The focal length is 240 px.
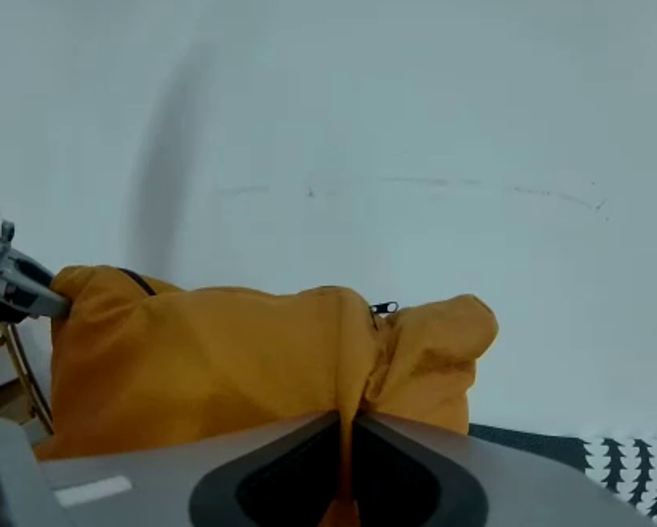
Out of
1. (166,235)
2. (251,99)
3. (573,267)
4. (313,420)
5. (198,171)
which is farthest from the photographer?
(166,235)

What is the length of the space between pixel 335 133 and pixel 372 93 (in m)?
0.063

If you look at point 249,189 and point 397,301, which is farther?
point 249,189

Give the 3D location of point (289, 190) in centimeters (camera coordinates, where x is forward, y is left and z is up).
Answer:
(31.4, 5.1, 9.5)

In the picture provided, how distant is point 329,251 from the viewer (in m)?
0.300

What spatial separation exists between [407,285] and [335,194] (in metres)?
0.137

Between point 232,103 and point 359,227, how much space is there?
0.288 m

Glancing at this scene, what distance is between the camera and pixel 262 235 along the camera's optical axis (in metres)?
0.342

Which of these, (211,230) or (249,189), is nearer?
(249,189)

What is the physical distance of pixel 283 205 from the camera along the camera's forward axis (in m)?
0.321

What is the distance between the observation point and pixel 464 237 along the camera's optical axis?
0.231 metres

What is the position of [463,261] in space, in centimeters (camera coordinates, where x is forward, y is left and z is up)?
(23.4, -14.3, 0.5)

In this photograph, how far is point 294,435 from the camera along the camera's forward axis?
0.076 meters

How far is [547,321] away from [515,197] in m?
0.140

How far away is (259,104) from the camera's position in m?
0.319

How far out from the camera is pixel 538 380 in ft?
0.665

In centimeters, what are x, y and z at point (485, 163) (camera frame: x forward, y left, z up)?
(21.3, -15.8, 10.7)

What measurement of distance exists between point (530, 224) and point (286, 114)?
0.321 m

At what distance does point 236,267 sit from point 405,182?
0.273m

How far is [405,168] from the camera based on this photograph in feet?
0.818

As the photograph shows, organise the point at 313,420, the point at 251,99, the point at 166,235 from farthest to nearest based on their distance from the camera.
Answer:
the point at 166,235
the point at 251,99
the point at 313,420

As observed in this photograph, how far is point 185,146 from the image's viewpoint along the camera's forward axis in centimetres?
39.7

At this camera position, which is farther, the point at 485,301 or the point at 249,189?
the point at 249,189
